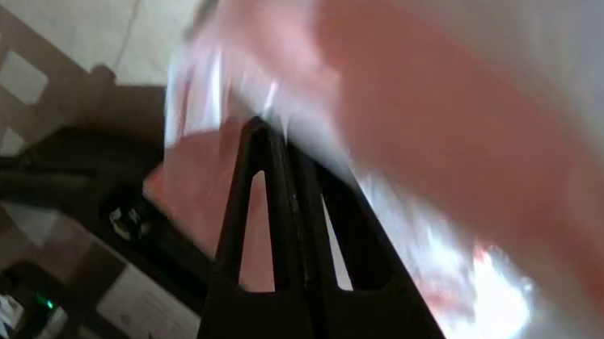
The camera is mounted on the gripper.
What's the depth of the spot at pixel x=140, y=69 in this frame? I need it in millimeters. About 601 mm.
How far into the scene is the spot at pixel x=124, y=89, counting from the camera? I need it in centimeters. Around 62.4 cm.
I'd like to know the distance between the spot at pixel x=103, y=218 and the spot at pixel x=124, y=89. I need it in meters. My estimate is 0.260 m.
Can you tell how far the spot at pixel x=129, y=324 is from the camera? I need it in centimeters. It's 44.2 cm away.
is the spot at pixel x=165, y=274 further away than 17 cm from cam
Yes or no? yes
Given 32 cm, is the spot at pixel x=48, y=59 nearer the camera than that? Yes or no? no
